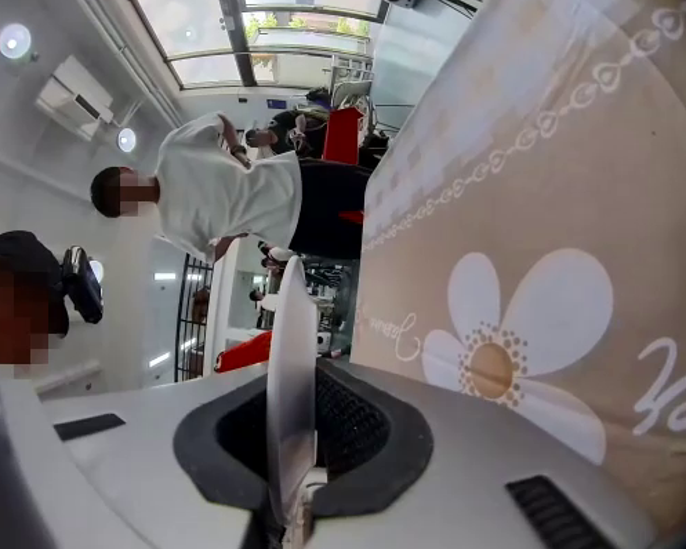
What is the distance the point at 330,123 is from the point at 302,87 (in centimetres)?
394.7

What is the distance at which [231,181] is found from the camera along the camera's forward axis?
2.040ft

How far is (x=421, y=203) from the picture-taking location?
0.259m

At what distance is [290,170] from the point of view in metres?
0.641

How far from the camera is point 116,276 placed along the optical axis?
3691 mm

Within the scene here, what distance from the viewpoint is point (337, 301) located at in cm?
422.2

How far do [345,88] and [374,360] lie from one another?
4.484 m

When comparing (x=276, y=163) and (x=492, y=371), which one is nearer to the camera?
(x=492, y=371)

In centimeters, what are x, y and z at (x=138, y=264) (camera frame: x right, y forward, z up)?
(-544.3, 407.6, 17.7)

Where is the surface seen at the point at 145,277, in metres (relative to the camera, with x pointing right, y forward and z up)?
(-5.510, 4.393, -0.207)

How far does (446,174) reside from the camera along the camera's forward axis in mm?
207

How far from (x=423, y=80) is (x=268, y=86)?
393.9cm

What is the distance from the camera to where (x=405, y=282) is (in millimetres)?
289

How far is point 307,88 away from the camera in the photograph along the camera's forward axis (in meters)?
3.573

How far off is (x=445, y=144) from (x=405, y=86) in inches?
97.96

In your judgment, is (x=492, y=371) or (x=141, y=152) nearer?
(x=492, y=371)

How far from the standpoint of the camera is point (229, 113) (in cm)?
381.1

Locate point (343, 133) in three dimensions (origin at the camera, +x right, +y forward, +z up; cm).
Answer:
(2.4, 121.6, 93.0)

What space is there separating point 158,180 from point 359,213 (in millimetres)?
801

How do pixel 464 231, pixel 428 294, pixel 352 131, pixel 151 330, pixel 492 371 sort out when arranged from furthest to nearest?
pixel 151 330 → pixel 352 131 → pixel 428 294 → pixel 464 231 → pixel 492 371

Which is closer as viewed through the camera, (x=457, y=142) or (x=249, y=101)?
(x=457, y=142)

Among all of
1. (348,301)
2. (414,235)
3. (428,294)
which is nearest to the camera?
(428,294)

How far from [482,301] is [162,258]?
741.0 cm
